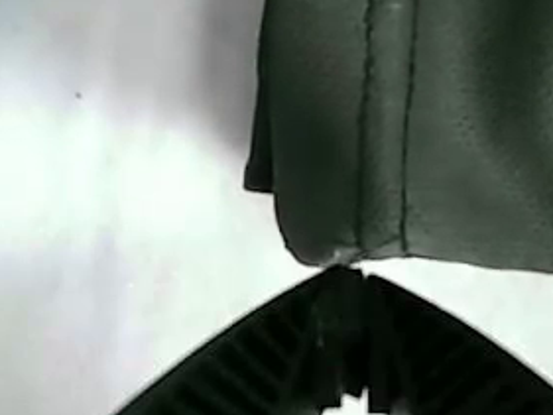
Tell me the distance from the camera to pixel (x=14, y=128). Report lengths in inches.
Answer:
Pixel (x=14, y=128) sits about 6.0 in away.
Which one is more in the foreground, pixel (x=426, y=362) or pixel (x=42, y=142)?
Answer:
Pixel (x=426, y=362), by the look of it.
How far does pixel (x=266, y=183) lie from the point of view of this shot? Report lengths in inches.
Answer:
Roughly 5.3 in from the viewpoint.
